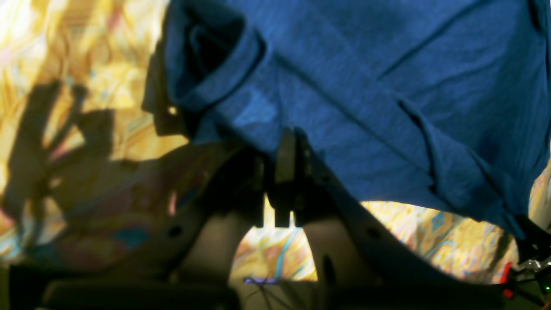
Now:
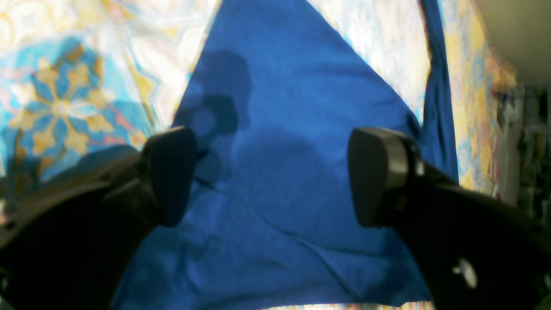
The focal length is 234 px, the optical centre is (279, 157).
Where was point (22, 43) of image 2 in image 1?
out of view
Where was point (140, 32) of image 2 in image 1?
out of view
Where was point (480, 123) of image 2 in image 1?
out of view
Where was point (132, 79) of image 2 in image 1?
out of view
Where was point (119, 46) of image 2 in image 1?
out of view
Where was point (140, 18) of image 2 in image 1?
out of view
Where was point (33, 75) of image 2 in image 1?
out of view
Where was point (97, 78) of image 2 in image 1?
out of view
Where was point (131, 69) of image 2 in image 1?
out of view
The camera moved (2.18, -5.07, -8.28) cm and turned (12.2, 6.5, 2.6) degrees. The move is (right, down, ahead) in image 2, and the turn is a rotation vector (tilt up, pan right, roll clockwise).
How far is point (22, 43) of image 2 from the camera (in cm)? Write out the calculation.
Match in image 1: out of view, so can't triangulate
Estimated depth ≈ 14.4 cm
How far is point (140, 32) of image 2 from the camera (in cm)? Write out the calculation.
Match in image 1: out of view, so can't triangulate
Estimated depth ≈ 18.0 cm
